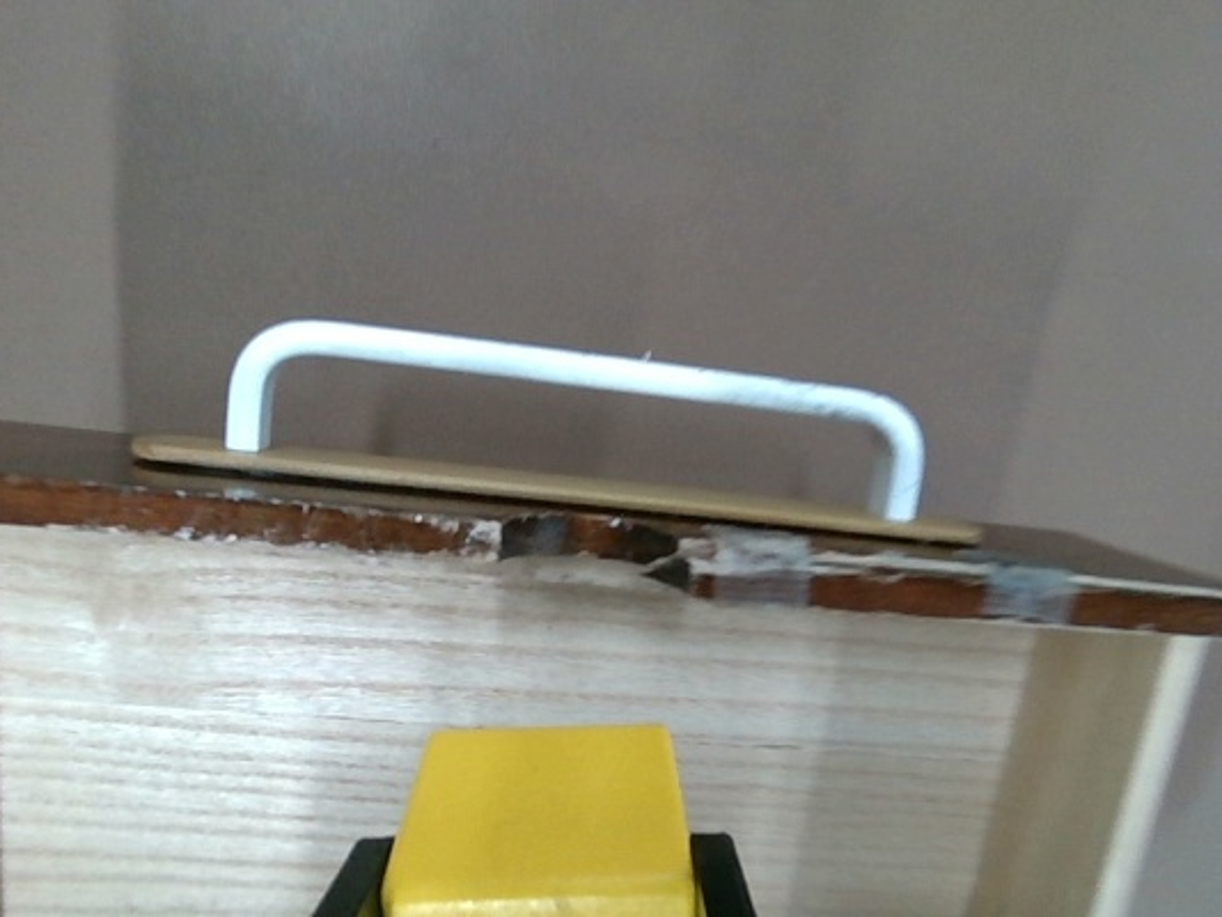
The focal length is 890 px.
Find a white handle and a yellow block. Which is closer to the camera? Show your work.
White handle: pixel (283, 342), depth ~ 19.4 cm
Yellow block: pixel (537, 892), depth ~ 13.8 cm
Compare the depths: 13.8 < 19.4
Closer: yellow block
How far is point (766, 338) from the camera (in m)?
0.341
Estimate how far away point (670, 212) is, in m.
0.321
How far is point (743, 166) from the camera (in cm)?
31.9
